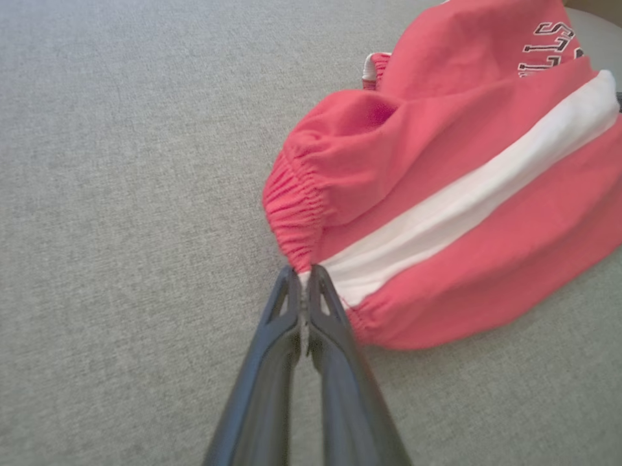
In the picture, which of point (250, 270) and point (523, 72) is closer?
point (250, 270)

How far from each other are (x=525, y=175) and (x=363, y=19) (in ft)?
0.68

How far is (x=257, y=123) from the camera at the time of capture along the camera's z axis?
0.589 feet

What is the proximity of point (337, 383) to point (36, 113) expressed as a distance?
19.6 cm

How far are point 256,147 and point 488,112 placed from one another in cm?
11.4

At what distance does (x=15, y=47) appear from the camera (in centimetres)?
18.2

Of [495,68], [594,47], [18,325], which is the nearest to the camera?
[18,325]

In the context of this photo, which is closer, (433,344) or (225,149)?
(433,344)

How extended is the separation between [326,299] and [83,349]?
0.09 metres

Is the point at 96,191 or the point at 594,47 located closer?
the point at 96,191

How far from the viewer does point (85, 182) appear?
0.463ft

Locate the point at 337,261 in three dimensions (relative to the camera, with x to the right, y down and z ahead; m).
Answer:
(0.010, 0.010, 0.115)

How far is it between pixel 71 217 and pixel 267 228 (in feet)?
0.28

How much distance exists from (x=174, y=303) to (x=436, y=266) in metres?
0.10

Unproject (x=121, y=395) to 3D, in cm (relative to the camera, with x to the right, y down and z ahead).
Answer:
(-6.7, 5.7, 10.6)

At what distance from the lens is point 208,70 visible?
197mm

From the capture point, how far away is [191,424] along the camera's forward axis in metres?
0.11

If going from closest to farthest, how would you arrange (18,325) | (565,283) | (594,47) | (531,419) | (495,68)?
(18,325), (531,419), (565,283), (495,68), (594,47)

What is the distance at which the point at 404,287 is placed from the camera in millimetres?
116

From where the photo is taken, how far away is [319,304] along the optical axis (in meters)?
0.09

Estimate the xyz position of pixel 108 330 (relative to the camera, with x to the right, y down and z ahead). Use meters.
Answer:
(-0.076, 0.037, 0.114)

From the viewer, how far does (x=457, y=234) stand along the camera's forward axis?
132 millimetres

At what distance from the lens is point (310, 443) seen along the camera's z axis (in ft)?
0.37
